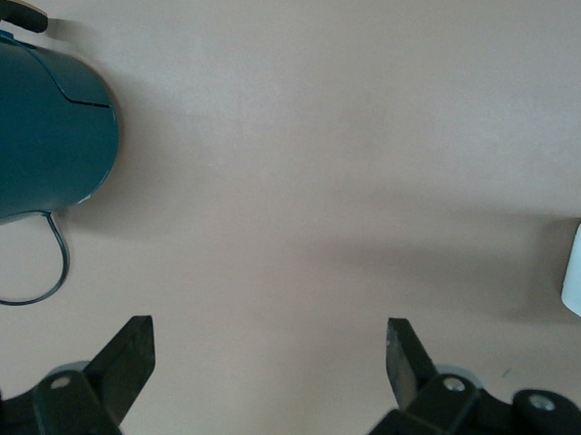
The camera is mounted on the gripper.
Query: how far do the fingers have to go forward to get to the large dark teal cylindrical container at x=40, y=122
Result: 256 millimetres
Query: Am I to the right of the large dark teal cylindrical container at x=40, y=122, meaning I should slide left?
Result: Yep
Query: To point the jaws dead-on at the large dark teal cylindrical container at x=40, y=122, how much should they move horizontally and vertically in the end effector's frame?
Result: Left: 255 millimetres, up: 115 millimetres
